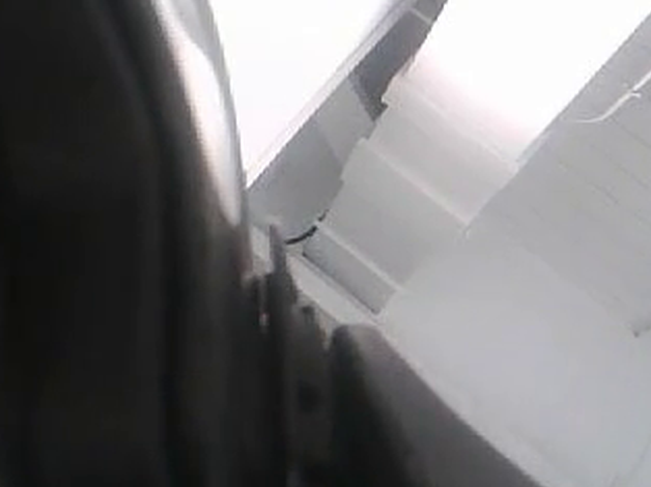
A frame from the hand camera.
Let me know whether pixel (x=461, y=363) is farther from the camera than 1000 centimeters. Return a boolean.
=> False
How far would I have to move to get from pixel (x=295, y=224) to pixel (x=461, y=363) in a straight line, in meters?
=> Best guess: 1.182 meters.
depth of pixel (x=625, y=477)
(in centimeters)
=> The camera is 570.4 centimeters from pixel (x=625, y=477).
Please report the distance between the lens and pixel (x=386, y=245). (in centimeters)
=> Approximately 547.7 centimeters.
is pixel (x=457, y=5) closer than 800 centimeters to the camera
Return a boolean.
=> True
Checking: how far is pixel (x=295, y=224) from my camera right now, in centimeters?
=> 585.0 centimeters.
